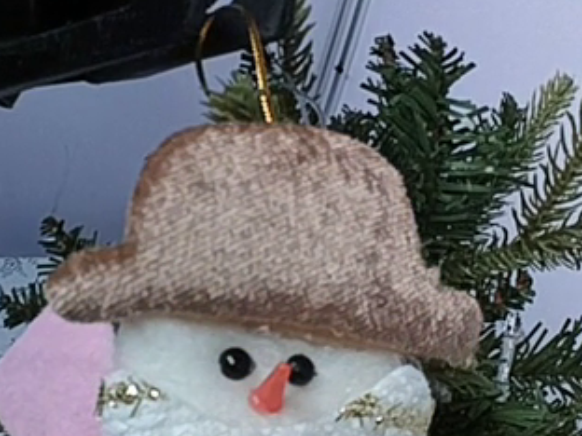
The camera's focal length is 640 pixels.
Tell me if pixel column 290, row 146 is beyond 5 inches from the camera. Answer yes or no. No
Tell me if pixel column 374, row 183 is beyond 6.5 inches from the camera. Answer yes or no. No
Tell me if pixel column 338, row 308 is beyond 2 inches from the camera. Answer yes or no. Yes
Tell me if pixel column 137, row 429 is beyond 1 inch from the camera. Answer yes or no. Yes
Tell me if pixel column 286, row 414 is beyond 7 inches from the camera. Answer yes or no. No
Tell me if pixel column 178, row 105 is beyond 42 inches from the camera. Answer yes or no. No
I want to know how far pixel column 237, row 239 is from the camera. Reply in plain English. Pixel column 237, row 239 is at a depth of 3.4 inches.
